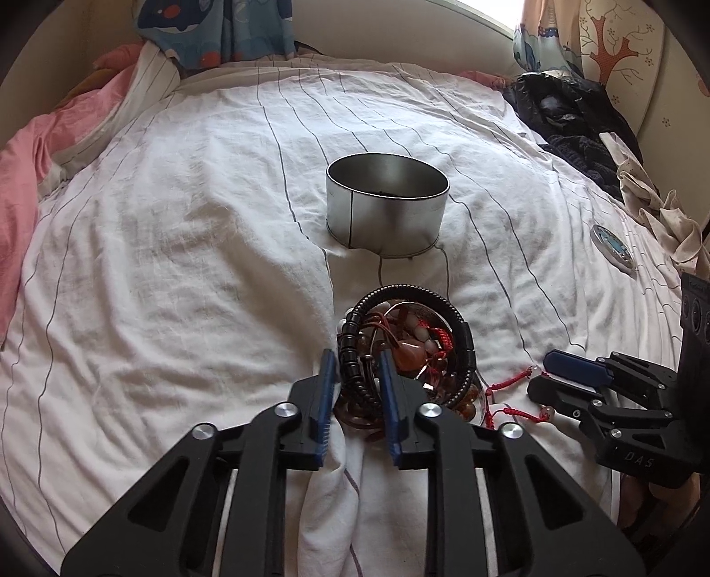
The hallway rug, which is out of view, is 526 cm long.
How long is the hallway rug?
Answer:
The hallway rug is 526 cm long.
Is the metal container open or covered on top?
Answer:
The metal container is open on top.
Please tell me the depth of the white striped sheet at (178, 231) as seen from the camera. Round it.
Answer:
17 centimetres
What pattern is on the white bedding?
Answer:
The white bedding has thin dark stripes.
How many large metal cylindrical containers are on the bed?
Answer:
There is one large metal cylindrical container on the bed.
